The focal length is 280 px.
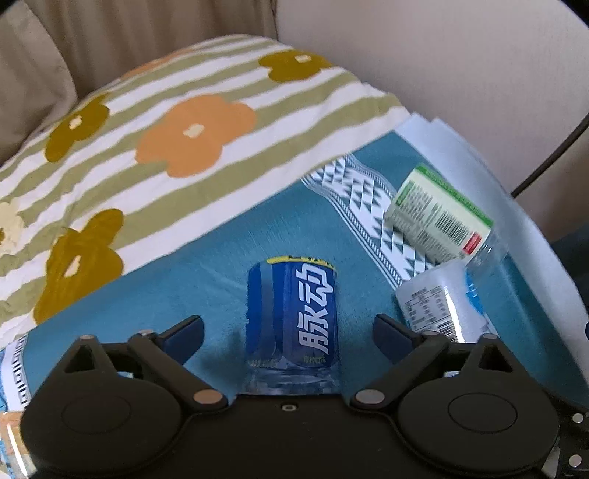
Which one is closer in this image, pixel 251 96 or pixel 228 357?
pixel 228 357

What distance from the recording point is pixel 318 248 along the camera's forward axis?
0.783 feet

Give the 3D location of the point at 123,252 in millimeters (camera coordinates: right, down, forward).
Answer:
(-304, -5, 438)

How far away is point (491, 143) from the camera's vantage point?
1.751ft

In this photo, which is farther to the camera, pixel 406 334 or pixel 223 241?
pixel 223 241

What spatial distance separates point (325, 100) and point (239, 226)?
479 mm

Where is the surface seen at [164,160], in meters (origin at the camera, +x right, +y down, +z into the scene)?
(-0.272, -0.207, 0.528)

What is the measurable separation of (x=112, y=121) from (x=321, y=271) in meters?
0.765

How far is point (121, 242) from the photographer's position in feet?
1.472

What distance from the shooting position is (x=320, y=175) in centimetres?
29.3

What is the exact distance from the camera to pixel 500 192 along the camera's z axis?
21.2 centimetres

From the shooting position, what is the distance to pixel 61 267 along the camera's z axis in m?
0.427

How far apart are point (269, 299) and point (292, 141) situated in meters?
0.448

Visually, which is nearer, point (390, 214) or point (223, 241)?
point (390, 214)

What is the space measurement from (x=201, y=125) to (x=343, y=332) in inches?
22.52

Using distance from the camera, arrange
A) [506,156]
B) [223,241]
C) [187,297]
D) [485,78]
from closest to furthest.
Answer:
[187,297], [223,241], [485,78], [506,156]

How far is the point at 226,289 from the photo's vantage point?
0.732ft

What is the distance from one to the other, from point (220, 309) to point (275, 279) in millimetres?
76

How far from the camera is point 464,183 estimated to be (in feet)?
0.830

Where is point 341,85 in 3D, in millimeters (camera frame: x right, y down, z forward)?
(128, -423, 581)

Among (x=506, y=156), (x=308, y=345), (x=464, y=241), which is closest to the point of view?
(x=308, y=345)

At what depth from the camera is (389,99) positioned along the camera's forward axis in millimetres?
543

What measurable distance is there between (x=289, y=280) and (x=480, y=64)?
2.328 feet
